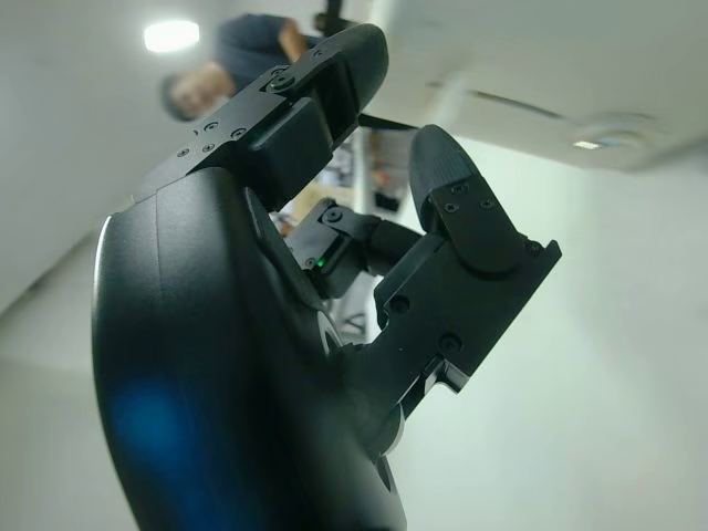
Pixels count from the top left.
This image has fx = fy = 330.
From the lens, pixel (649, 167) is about 177 millimeters away.
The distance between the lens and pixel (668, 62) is 111 millimeters.
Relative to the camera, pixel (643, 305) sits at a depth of 172 millimeters.
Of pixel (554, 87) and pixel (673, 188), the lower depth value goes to pixel (554, 87).
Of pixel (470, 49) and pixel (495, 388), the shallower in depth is pixel (470, 49).
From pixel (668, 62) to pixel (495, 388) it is 254 millimeters.
